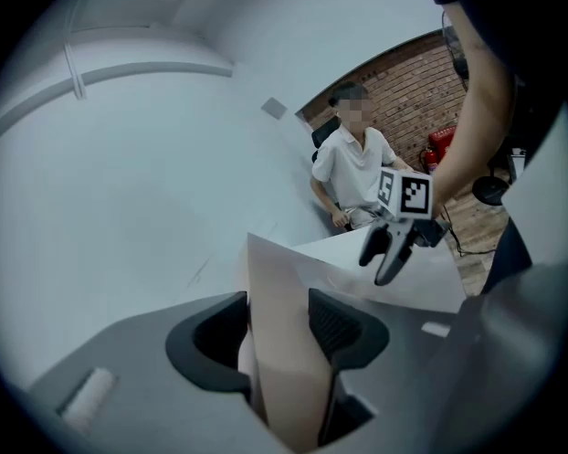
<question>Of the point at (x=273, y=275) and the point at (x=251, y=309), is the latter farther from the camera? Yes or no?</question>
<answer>No.</answer>
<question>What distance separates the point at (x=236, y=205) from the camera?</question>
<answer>56.6cm.</answer>
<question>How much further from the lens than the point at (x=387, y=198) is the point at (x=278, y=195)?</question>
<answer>60.2cm.</answer>
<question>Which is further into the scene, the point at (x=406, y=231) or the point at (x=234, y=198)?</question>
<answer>The point at (x=234, y=198).</answer>
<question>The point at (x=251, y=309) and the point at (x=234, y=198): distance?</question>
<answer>54.9cm.</answer>
